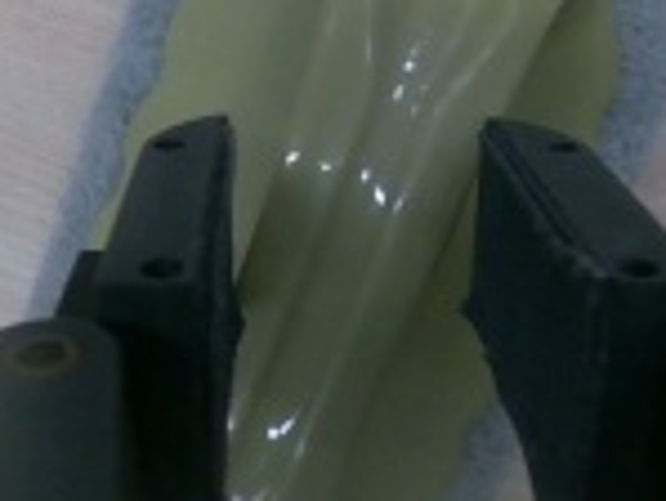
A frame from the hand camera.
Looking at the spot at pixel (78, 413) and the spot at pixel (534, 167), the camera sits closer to the spot at pixel (78, 413).
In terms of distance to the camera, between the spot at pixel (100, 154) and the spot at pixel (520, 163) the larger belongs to the spot at pixel (100, 154).
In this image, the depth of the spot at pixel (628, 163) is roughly sixteen centimetres.
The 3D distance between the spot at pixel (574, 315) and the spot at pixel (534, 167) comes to two centimetres.
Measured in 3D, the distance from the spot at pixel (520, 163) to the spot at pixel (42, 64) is ten centimetres.
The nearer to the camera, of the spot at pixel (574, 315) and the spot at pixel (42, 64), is the spot at pixel (574, 315).
